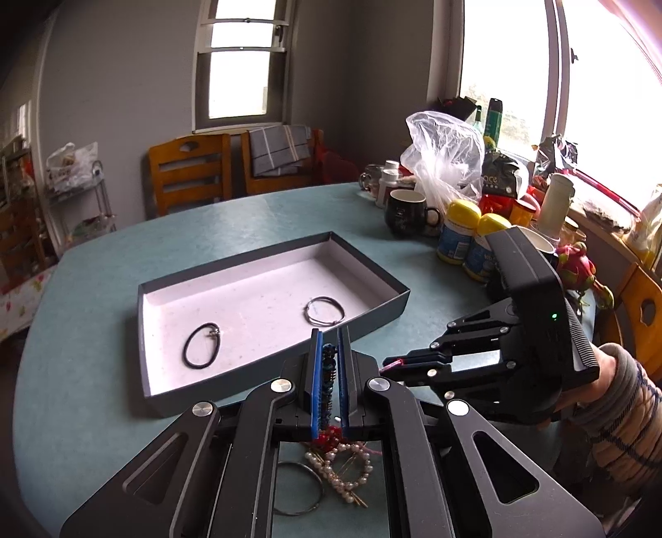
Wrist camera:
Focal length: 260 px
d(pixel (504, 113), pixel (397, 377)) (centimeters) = 107.8
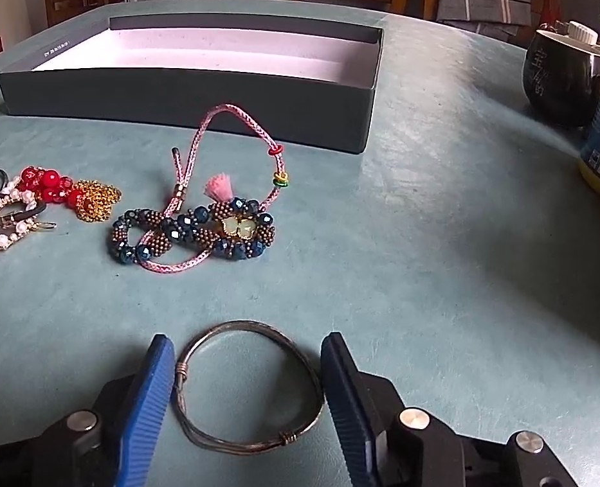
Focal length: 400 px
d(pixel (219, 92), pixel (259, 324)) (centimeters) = 14.4
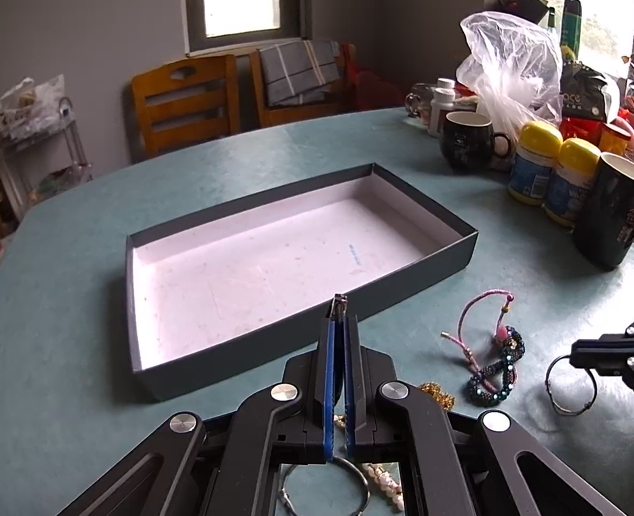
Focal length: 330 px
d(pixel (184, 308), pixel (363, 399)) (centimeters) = 22.9
